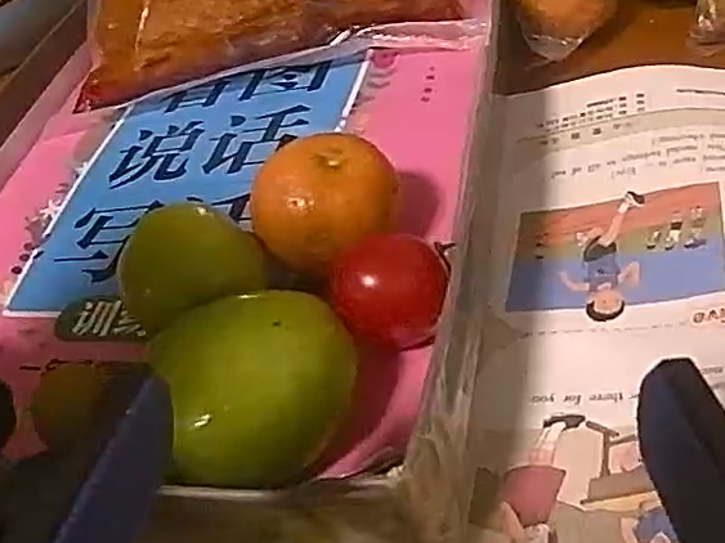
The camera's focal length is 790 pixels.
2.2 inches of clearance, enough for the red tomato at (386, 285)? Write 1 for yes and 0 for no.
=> 1
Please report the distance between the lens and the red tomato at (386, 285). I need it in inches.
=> 7.3
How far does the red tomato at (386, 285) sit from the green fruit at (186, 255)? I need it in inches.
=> 2.0
